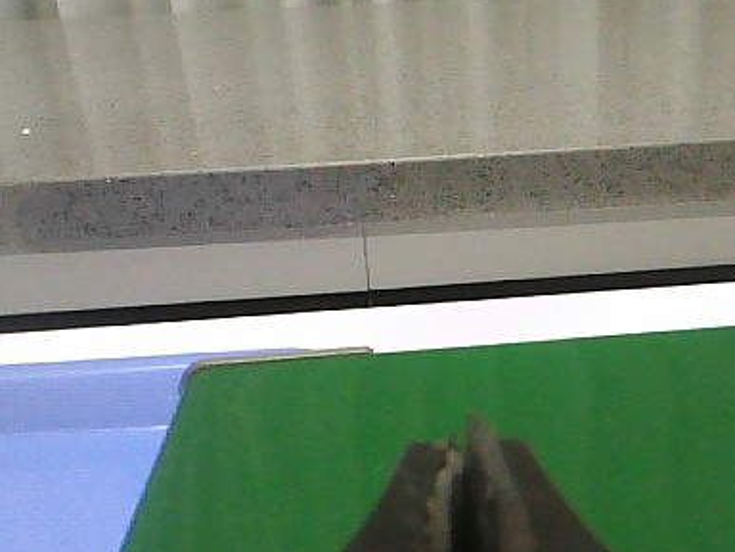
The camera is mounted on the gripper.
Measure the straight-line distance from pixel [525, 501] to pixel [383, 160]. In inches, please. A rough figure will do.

19 inches.

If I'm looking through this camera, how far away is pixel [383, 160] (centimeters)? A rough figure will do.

56 centimeters.

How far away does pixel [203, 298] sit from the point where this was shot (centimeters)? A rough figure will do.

62 centimeters.

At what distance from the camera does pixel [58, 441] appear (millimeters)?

488 millimeters.

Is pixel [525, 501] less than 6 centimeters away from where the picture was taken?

No.

